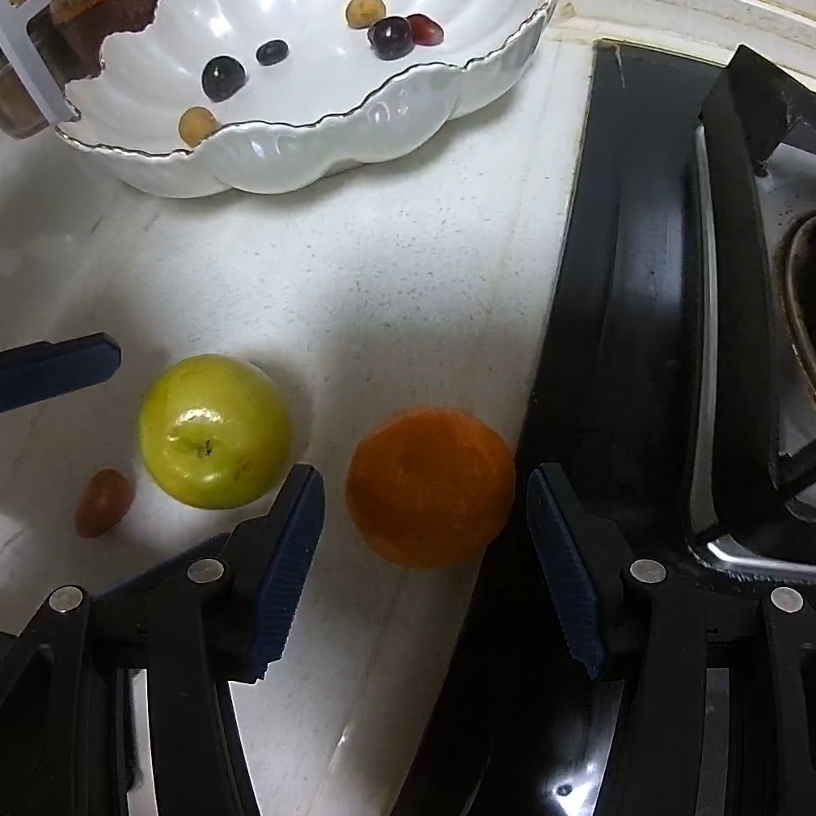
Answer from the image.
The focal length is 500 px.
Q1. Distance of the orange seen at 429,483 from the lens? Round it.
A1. 12 cm

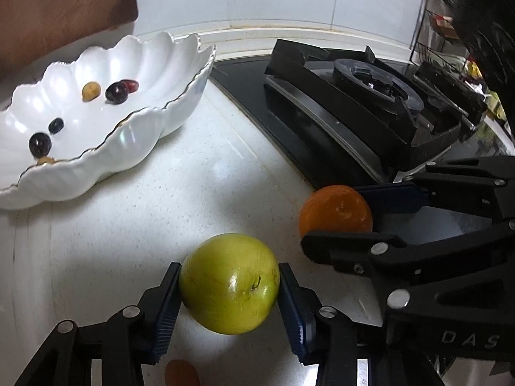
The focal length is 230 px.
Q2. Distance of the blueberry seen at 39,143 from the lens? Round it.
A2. 18 cm

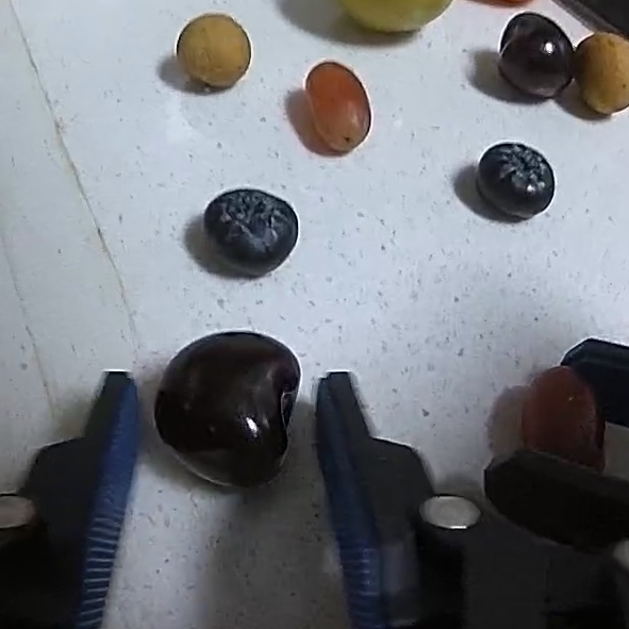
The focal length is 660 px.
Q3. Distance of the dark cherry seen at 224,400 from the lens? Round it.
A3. 11 cm

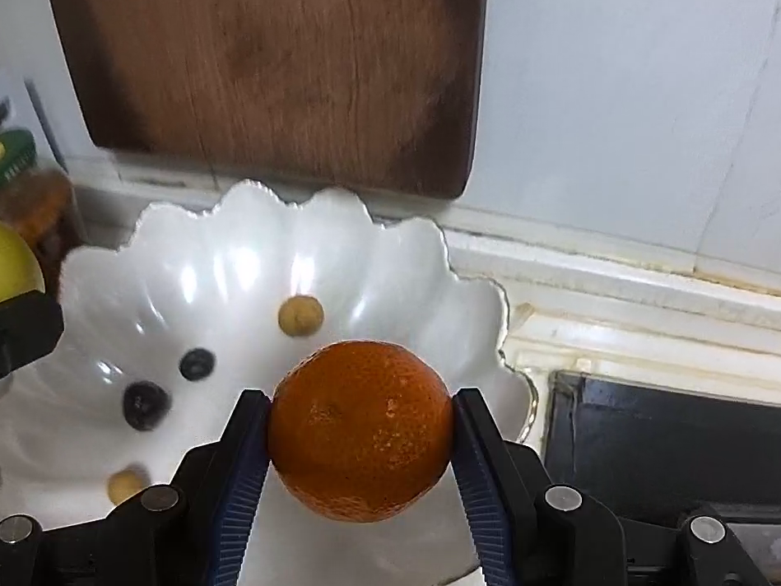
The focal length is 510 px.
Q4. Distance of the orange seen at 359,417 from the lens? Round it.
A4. 10 cm

